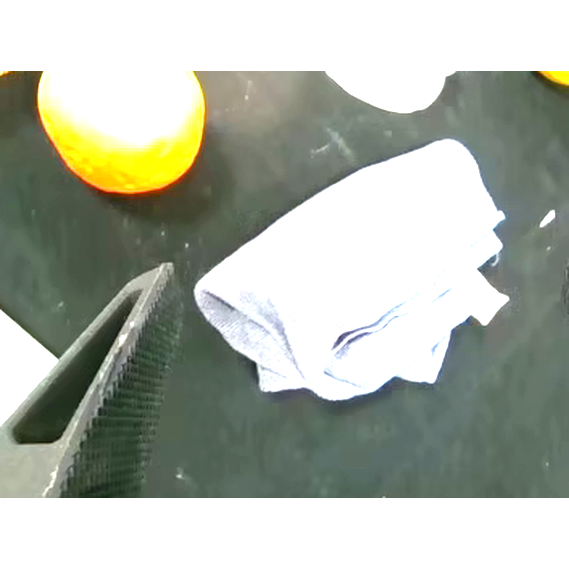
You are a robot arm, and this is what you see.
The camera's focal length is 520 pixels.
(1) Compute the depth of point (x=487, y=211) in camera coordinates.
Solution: About 32.0 cm
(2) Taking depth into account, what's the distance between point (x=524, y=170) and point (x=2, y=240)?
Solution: About 33.7 cm
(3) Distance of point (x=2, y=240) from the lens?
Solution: About 25.3 cm
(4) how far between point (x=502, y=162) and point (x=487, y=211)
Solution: About 7.0 cm
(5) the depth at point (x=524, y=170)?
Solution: About 37.2 cm
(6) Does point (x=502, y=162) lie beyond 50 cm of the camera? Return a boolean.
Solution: False
